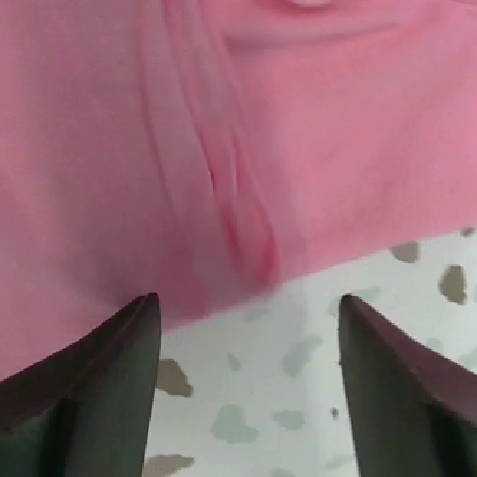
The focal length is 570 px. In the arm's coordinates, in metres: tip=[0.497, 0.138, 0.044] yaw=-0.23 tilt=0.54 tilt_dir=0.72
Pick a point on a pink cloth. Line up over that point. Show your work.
Pink cloth: pixel (66, 102)
Going straight down, the gripper lands at: (217, 262)
Offset right in the picture ≈ -0.038 m
Offset up in the picture ≈ 0.051 m
Picture right, in the arm's axes = (cos(yaw), sin(yaw)) = (cos(-0.23), sin(-0.23)) = (0.974, -0.228)
Picture up, in the arm's axes = (-sin(yaw), cos(yaw)) = (0.228, 0.974)
Move = offset right · picture right + offset up · picture up = -0.038 · (0.974, -0.228) + 0.051 · (0.228, 0.974) = (-0.025, 0.058) m
Goal = tip + move = (0.497, 0.138) + (-0.025, 0.058) = (0.472, 0.196) m
Distance to move = √((-0.025)² + 0.058²) = 0.063 m
Already lined up (within 0.02 m)? 0.063 ≥ 0.02, so no
